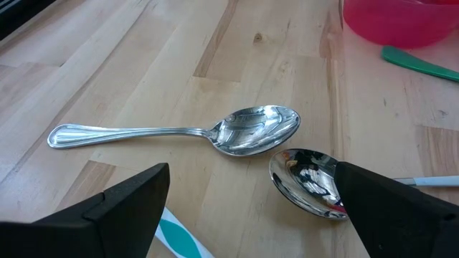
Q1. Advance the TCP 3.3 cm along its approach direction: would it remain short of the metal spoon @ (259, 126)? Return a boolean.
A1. true

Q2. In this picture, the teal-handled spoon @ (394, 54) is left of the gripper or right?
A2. right

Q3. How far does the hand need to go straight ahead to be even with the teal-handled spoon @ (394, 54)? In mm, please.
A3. approx. 122 mm

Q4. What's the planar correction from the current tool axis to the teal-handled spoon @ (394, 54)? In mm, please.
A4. right: 136 mm and up: 50 mm

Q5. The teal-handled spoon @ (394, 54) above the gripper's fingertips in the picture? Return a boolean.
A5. true

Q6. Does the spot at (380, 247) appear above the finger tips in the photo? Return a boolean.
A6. false

